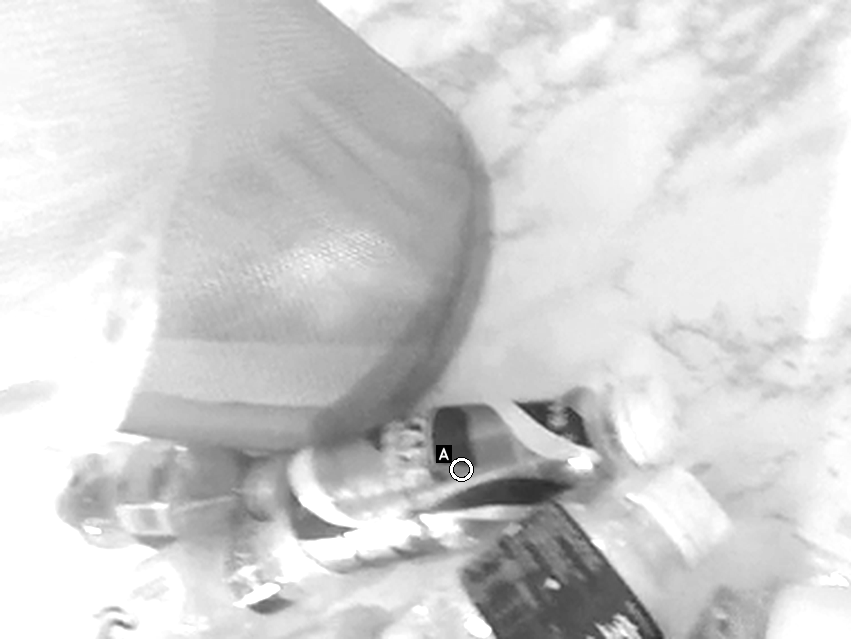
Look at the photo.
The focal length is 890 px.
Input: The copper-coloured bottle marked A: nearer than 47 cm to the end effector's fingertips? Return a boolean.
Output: True
